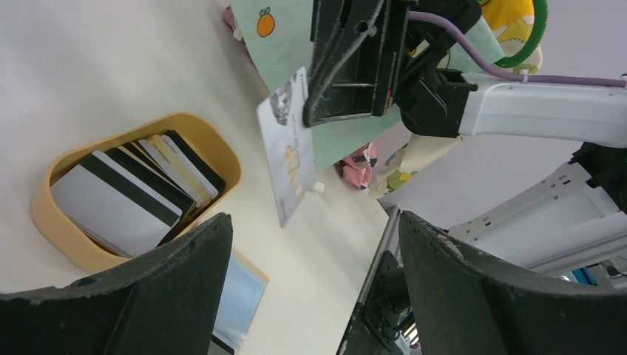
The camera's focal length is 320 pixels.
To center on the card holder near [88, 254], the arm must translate left.
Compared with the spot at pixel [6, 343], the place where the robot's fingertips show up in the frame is higher.
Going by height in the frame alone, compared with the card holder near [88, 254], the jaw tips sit higher.
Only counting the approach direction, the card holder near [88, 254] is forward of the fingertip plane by 2.0 cm.
